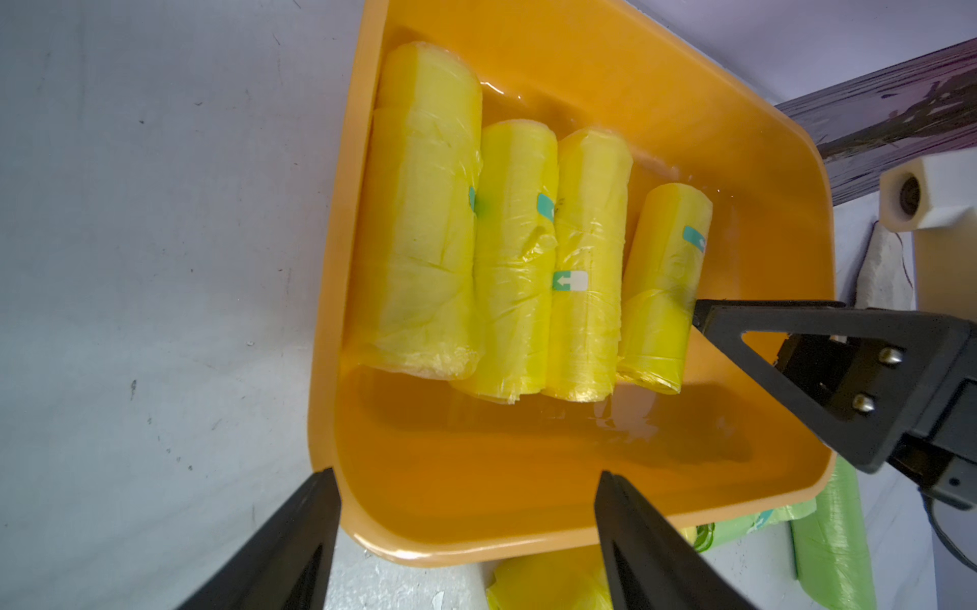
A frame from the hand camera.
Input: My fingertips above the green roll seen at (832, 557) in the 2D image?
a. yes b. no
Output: a.
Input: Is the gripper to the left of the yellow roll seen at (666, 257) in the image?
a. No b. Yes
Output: b.
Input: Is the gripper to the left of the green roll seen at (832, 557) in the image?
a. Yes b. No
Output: a.
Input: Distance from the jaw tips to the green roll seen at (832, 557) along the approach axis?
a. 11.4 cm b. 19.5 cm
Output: a.
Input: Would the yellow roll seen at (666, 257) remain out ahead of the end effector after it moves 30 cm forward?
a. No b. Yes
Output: a.
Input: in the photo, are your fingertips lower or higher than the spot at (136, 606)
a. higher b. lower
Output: a.
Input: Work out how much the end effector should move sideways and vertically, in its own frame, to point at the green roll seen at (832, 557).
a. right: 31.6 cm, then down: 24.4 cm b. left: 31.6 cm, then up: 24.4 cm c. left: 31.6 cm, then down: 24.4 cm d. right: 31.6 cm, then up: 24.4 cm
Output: a.
